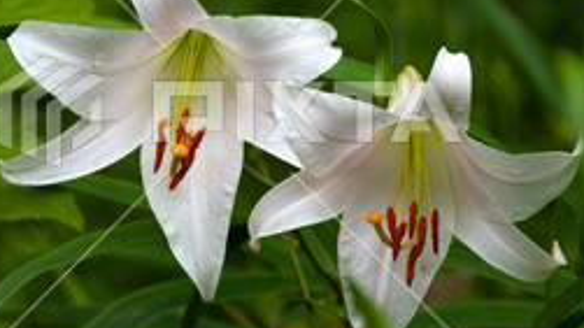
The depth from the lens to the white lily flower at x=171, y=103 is 692 millimetres.
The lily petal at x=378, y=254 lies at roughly 658 millimetres from the camera.
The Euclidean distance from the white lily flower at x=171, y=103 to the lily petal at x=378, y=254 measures 104 millimetres.
